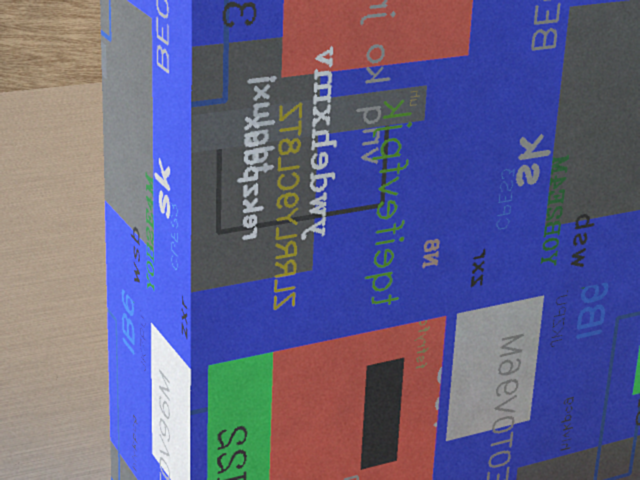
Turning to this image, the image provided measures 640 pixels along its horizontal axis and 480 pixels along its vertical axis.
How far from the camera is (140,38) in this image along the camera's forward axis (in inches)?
12.43

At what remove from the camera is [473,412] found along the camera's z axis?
1.198ft

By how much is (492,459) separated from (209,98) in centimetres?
13.4

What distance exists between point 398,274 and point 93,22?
2.660 meters

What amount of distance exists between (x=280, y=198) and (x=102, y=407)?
0.347 meters

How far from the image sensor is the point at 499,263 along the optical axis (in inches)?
13.78

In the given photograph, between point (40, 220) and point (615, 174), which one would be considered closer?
point (615, 174)

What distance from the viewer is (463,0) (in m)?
0.316

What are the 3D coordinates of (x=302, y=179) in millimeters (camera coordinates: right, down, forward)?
(-4, -13, 314)

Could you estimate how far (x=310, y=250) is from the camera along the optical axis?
1.059ft

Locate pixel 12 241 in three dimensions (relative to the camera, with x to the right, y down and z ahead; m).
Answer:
(-0.168, 0.001, 0.794)

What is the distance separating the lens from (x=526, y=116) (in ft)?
1.103

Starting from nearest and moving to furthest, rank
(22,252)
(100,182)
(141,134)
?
(141,134), (22,252), (100,182)

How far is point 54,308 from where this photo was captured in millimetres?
724

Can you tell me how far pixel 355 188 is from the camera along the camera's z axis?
0.322 metres

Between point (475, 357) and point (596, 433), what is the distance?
0.053 metres

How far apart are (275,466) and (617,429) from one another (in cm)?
10.4

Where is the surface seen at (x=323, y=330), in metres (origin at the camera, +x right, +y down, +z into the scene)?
(0.001, 0.021, 0.333)

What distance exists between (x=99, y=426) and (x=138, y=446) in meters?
0.268

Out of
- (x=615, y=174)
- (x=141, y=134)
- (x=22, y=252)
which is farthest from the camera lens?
(x=22, y=252)

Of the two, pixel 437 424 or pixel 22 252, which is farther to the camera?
pixel 22 252

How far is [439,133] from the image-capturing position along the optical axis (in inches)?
12.86

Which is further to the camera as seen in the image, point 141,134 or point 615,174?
point 615,174
